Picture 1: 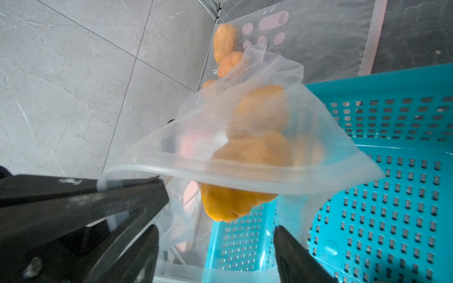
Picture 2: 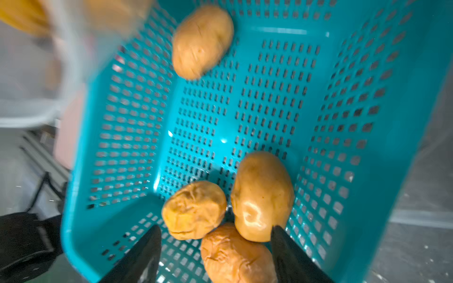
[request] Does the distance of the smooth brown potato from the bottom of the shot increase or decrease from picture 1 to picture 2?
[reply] decrease
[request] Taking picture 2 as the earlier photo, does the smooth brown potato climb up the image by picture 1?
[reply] yes
